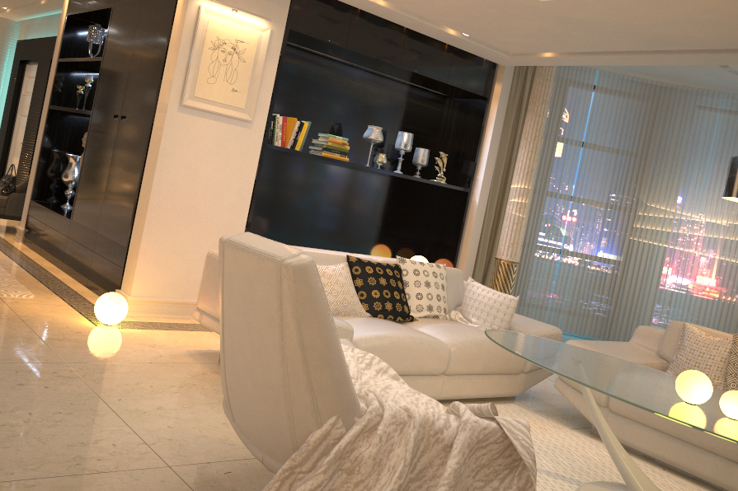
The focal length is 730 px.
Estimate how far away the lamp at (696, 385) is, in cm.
314.1
